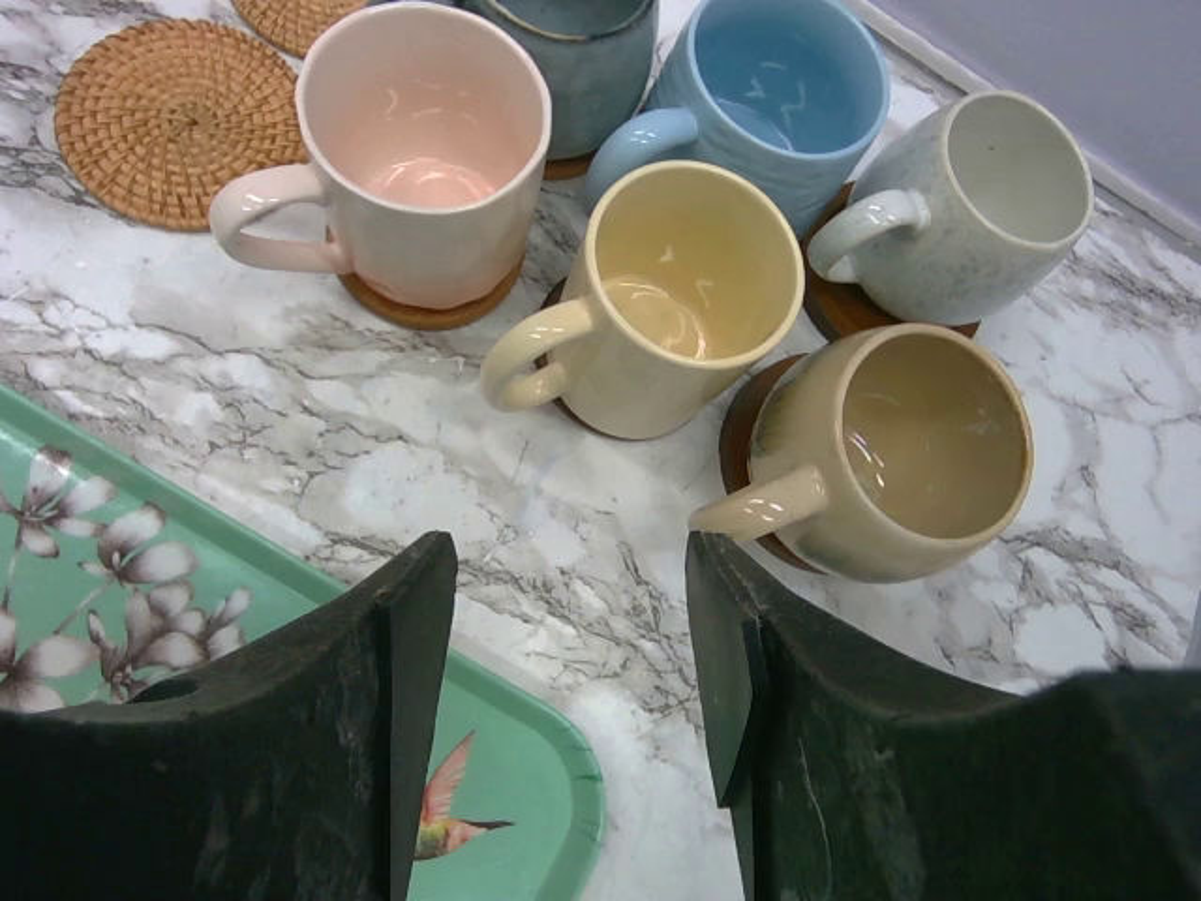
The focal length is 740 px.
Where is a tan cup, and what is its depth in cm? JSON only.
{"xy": [890, 442], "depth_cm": 33.7}
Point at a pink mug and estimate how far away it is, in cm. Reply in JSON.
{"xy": [423, 104], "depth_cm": 29.7}
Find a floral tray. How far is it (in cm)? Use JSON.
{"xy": [136, 582], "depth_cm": 28.4}
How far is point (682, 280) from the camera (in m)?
0.326
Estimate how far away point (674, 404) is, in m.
0.294
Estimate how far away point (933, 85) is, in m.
0.458
